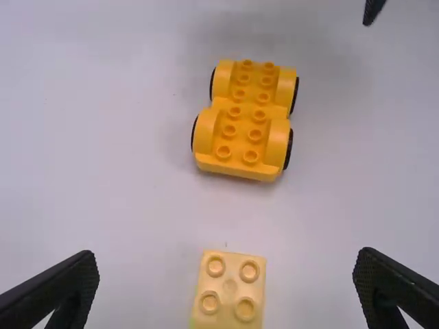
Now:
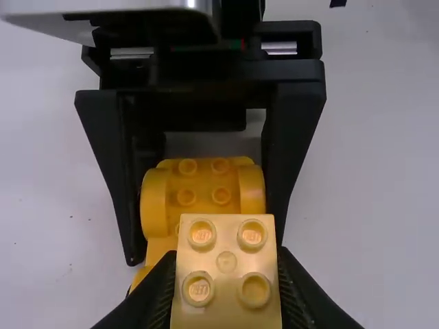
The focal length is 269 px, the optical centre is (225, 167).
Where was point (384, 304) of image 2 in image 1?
[380, 178]
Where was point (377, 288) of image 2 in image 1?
[378, 169]
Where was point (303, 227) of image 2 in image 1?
[332, 127]
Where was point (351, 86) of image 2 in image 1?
[391, 48]
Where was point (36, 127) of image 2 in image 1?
[151, 41]
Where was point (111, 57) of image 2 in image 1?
out of view
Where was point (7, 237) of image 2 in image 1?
[133, 99]
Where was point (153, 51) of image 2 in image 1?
out of view
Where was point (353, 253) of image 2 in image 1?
[366, 147]
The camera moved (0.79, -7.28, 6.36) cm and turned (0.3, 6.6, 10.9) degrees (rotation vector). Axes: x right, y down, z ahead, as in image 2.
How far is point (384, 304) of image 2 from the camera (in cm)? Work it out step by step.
In image 1: (380, 178)
Lens distortion: small
With the camera's turn undone = (380, 178) rotated by (-0.3, -6.6, -10.9) degrees = (341, 154)
Parallax in y = 154 - 304 = -150 px
Pixels from centre = 154 - 167 = -13 px
Depth = (focal length * move down - pixels from centre * move ahead) / parallax = (269 * (-7.28) - (-13) * 6.36) / (-150) = (-1958.32 - (-82.68)) / (-150) = -1875.64 / (-150) = 12.5 cm
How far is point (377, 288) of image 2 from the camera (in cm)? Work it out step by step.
In image 1: (378, 169)
Lens distortion: small
With the camera's turn undone = (378, 169) rotated by (-0.3, -6.6, -10.9) degrees = (337, 146)
Parallax in y = 146 - 288 = -142 px
Pixels from centre = 146 - 167 = -21 px
Depth = (focal length * move down - pixels from centre * move ahead) / parallax = (269 * (-7.28) - (-21) * 6.36) / (-142) = (-1958.32 - (-133.56)) / (-142) = -1824.76 / (-142) = 12.9 cm
